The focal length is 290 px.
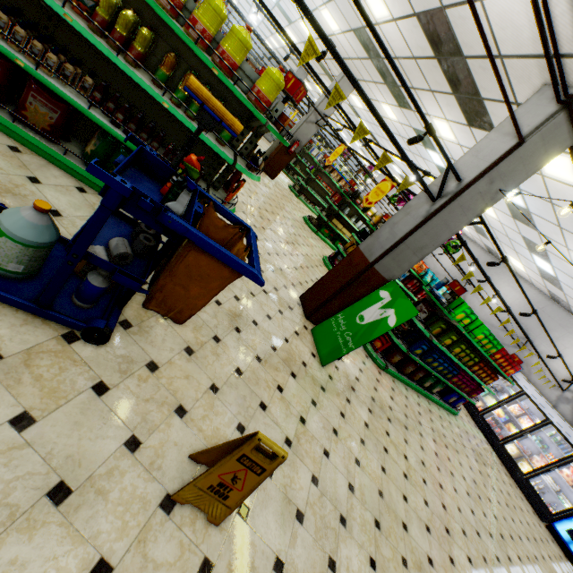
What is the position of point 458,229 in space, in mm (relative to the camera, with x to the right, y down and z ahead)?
(2822, -931, 4691)

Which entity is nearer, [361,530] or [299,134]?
[361,530]

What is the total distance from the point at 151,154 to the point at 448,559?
5641 mm

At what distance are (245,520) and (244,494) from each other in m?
0.45

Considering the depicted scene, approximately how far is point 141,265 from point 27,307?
735mm

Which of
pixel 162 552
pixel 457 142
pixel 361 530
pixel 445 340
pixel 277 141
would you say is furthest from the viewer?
pixel 277 141

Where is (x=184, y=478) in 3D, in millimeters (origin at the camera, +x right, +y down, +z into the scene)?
(-716, 1352, 2018)

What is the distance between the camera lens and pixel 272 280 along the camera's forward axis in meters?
5.48

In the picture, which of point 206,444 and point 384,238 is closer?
point 206,444

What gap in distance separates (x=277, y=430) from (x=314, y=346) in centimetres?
206

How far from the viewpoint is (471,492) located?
5.75 meters

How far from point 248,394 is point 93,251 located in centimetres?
197

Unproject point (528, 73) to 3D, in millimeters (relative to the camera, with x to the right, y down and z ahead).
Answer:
(3576, -3140, 4230)

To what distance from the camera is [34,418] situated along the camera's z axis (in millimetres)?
1644

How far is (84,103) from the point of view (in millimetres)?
2957

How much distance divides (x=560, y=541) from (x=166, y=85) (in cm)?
1369

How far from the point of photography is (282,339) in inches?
168

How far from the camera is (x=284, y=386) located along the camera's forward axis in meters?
3.56

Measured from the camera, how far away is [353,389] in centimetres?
491

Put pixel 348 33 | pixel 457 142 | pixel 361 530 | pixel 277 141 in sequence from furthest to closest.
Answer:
pixel 277 141 > pixel 348 33 > pixel 457 142 > pixel 361 530

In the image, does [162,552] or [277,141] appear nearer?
[162,552]

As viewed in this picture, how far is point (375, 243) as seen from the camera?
16.6 ft

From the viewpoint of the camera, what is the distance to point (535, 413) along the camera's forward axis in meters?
9.89
